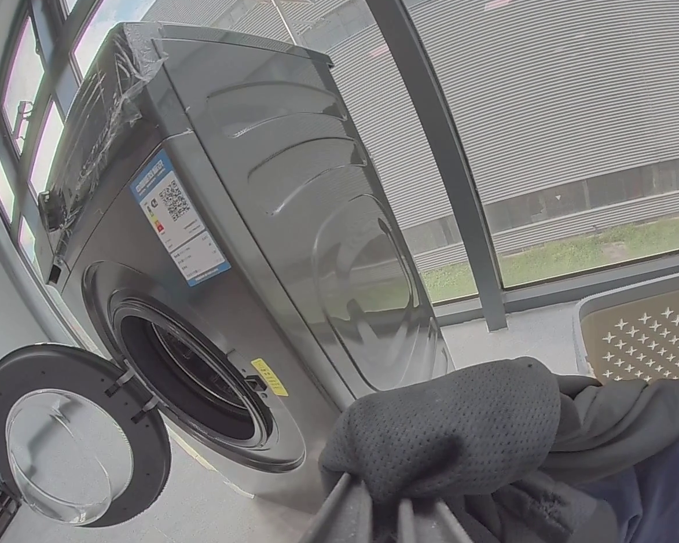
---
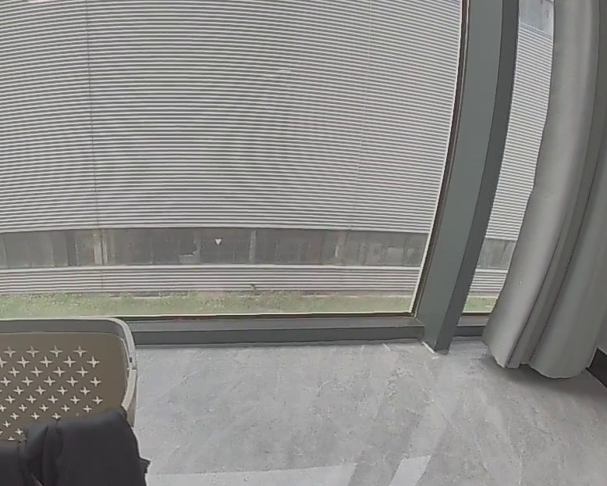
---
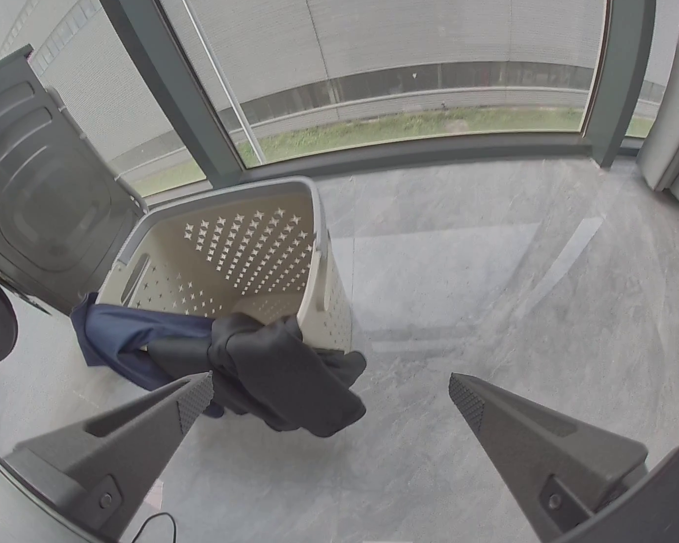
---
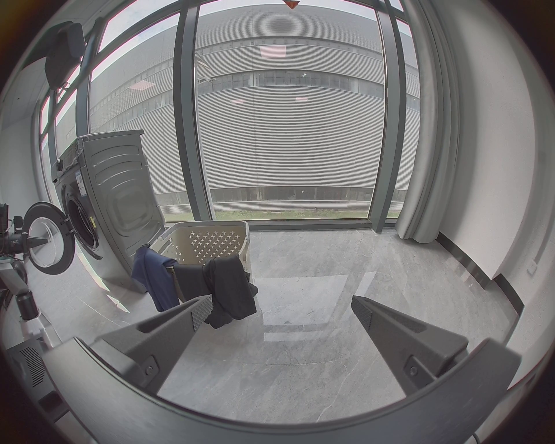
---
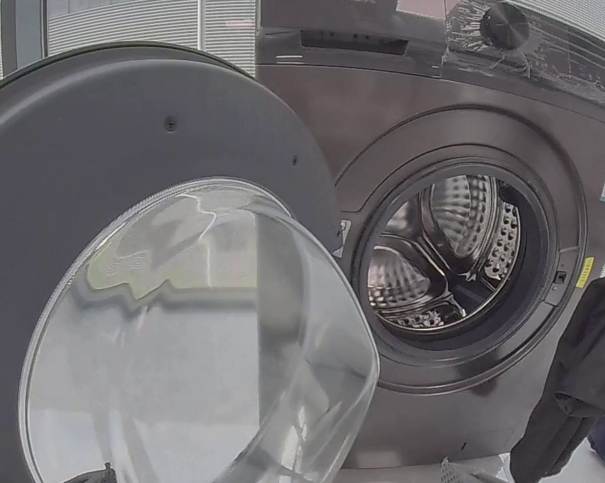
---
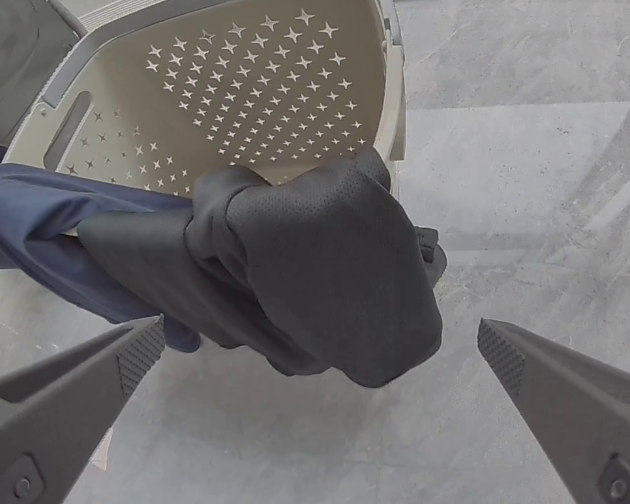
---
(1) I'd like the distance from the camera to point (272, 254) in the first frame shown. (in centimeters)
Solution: 27.3
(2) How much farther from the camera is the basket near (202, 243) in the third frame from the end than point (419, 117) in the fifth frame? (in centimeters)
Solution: 27.2
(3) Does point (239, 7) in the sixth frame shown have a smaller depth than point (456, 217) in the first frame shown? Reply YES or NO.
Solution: YES
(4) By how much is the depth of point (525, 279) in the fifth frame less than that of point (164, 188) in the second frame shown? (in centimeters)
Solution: 57.2
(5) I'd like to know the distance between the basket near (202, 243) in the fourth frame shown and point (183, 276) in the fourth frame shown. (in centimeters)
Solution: 27.3
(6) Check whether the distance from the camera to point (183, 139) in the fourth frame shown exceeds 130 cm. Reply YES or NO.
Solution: NO
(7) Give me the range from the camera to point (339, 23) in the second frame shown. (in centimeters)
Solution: 113.1
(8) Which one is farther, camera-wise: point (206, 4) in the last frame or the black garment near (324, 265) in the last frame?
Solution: point (206, 4) in the last frame
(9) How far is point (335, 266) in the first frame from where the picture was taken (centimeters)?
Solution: 35.5
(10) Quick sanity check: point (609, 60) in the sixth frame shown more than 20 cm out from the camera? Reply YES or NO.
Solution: YES
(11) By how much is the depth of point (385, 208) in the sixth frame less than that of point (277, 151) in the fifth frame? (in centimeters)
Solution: 12.3
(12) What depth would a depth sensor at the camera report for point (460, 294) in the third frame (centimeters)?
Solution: 57.7
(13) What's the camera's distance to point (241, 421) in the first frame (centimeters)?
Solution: 54.3
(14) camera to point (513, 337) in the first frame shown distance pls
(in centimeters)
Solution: 81.1
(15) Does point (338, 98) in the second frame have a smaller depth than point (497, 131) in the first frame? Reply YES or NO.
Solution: NO
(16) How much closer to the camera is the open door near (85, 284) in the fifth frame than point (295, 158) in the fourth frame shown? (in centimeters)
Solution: 90.3
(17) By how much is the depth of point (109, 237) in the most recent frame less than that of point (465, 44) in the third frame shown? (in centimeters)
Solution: 33.0
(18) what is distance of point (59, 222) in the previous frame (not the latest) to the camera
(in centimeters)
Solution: 13.5
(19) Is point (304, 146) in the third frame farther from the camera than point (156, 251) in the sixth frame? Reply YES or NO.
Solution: YES
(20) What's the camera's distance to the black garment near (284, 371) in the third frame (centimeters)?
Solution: 22.9
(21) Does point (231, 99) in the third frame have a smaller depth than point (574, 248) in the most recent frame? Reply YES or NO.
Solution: NO
